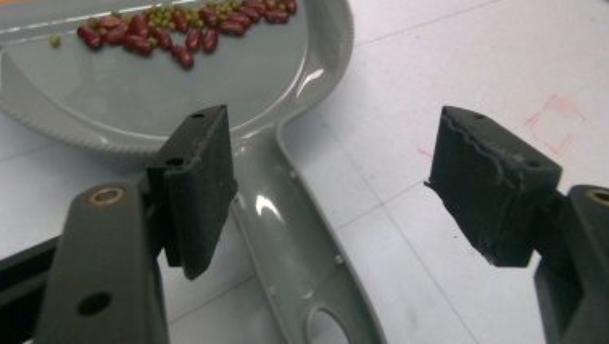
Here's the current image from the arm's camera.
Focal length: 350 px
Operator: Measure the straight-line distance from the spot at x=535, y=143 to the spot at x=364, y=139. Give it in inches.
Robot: 4.1 in
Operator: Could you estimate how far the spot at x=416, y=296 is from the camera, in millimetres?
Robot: 148 mm
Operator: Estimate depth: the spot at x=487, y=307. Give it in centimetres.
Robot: 15.0 cm
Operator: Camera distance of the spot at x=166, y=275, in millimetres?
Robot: 138 mm
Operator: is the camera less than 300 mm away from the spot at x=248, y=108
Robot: yes
